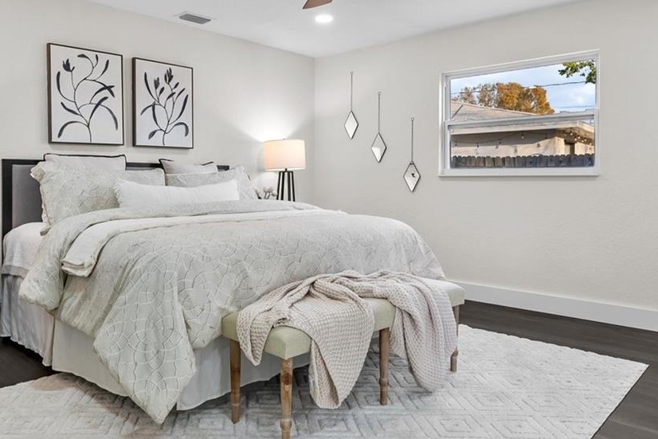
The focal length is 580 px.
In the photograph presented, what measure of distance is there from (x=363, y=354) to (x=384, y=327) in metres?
0.23

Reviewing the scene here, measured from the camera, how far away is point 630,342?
12.9 ft

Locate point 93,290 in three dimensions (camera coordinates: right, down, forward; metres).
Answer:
(-1.13, 0.33, 2.73)

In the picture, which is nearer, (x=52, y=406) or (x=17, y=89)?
(x=52, y=406)

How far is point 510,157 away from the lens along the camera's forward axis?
5018 mm

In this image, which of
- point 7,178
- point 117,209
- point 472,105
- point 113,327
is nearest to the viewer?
point 113,327

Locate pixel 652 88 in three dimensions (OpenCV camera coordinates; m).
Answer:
(2.31, -0.96, 4.17)

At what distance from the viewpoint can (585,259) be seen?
454 cm

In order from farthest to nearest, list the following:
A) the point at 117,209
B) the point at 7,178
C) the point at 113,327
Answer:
the point at 7,178
the point at 117,209
the point at 113,327

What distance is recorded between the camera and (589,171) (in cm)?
450

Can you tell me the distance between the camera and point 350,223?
3408mm

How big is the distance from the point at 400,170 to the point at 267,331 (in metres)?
3.58

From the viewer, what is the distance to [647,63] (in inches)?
164

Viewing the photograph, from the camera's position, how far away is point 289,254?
112 inches

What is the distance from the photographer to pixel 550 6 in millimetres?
4561

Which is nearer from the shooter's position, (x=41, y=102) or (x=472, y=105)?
(x=41, y=102)

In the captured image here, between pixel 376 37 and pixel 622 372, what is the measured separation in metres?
3.54

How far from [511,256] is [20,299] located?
146 inches

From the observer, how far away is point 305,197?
6294mm

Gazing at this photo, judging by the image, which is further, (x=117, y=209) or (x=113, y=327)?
(x=117, y=209)

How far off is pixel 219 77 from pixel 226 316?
131 inches

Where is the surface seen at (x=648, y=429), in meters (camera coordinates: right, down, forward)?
(1.36, 0.88, 2.63)

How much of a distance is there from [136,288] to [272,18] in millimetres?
3062
